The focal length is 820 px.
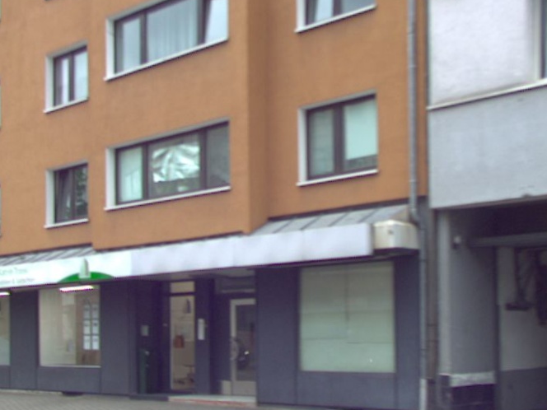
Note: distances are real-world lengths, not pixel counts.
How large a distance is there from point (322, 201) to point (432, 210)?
2.15 meters

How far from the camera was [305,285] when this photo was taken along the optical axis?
49.6 ft

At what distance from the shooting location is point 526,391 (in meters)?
15.3

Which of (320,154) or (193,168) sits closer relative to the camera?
(320,154)

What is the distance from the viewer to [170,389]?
18147 millimetres

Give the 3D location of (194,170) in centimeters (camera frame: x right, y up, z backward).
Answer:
(-160, 66, -1655)

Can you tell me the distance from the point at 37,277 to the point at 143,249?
3.18 metres

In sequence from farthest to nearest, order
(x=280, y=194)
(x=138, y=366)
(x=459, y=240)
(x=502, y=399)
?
1. (x=138, y=366)
2. (x=280, y=194)
3. (x=502, y=399)
4. (x=459, y=240)

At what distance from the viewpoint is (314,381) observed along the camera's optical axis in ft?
48.0

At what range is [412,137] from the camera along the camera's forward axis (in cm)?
1390

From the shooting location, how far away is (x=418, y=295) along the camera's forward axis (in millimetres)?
13530

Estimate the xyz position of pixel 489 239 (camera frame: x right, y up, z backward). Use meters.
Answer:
(3.48, -0.57, -13.59)

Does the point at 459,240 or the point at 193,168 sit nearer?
the point at 459,240

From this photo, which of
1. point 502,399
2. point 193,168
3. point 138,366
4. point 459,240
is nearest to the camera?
point 459,240

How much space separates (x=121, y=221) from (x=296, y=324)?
4636 millimetres

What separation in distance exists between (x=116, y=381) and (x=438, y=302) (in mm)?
8068

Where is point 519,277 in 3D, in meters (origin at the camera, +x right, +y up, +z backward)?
(4.47, -1.31, -15.24)

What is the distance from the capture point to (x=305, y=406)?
1468cm

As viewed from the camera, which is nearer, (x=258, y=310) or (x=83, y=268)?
(x=83, y=268)

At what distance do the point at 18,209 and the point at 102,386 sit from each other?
210 inches

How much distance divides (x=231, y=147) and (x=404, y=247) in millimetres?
4141

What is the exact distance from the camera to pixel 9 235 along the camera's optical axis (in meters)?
20.8

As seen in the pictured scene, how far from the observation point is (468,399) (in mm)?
13334
